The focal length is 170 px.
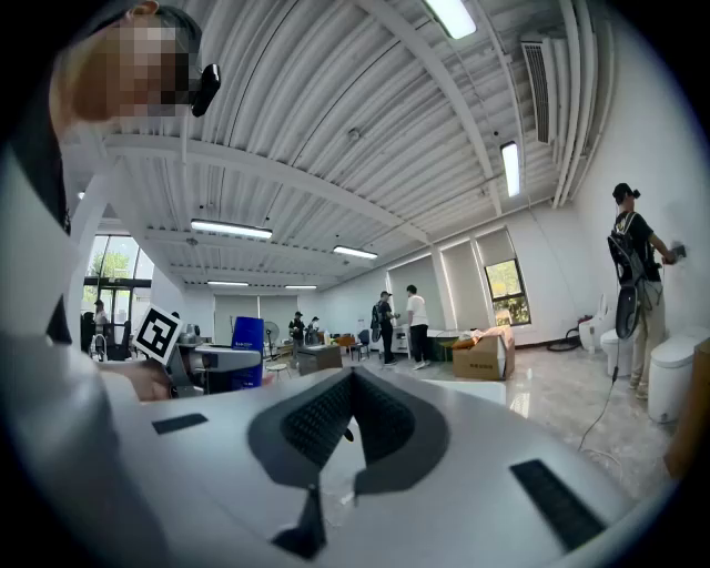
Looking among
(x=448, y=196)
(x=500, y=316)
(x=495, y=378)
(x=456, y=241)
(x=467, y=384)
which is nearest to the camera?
(x=467, y=384)

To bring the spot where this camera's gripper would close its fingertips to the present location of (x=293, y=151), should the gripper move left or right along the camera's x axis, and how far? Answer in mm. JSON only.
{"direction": "left", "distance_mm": 711}

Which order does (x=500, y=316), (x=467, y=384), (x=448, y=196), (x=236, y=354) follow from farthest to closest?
1. (x=500, y=316)
2. (x=448, y=196)
3. (x=467, y=384)
4. (x=236, y=354)

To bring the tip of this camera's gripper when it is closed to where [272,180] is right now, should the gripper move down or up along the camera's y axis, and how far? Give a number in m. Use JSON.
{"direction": "up", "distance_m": 1.268}

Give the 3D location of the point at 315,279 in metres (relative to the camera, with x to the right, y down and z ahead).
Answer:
(-1.482, -0.174, 5.636)

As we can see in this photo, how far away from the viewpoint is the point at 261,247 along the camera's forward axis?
3177 mm

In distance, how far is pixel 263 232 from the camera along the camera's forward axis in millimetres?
2342

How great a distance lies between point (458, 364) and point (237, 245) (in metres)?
4.520

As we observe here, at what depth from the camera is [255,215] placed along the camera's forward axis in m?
2.391

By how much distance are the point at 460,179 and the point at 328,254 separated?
10.783 ft

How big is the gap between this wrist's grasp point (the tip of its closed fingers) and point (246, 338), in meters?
0.232

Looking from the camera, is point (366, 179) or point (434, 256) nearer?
point (366, 179)

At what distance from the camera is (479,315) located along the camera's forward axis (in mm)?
3335

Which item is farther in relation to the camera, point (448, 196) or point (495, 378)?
point (448, 196)

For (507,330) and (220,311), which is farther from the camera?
(220,311)

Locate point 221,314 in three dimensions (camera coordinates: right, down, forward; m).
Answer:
(-4.320, 0.958, 4.353)

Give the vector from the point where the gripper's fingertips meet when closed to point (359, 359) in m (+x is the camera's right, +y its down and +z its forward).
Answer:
(0.041, 2.015, 4.211)

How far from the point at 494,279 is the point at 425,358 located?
2.418 meters

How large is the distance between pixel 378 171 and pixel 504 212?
2.913 m

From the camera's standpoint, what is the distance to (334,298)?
6.586 meters

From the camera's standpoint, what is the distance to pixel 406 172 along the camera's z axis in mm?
2011

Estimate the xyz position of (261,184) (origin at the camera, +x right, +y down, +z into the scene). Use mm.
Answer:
(-1278, -1305, 1823)

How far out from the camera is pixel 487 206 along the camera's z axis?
2.845 metres

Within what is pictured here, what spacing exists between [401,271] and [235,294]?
5.299 meters

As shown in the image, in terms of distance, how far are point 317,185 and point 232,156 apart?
3.423ft

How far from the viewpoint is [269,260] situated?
13.379ft

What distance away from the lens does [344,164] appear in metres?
1.794
